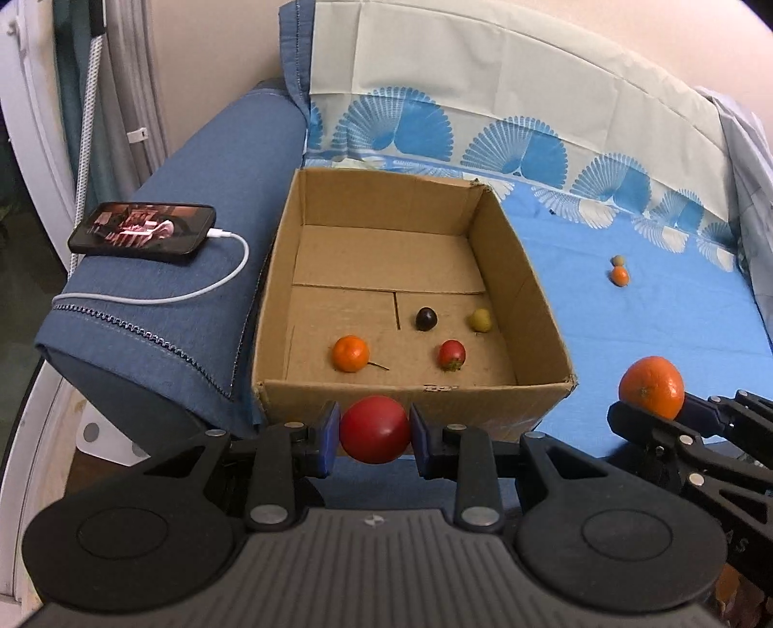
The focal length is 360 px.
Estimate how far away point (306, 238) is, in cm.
51.3
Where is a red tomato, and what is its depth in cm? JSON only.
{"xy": [374, 429], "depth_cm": 12.8}
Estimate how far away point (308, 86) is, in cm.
62.2
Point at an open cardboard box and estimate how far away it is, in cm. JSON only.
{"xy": [415, 393], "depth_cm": 27.1}
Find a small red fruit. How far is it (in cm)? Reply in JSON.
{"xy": [451, 354], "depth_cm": 38.7}
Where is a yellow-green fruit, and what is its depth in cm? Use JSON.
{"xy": [481, 320], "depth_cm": 43.1}
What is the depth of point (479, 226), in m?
0.520
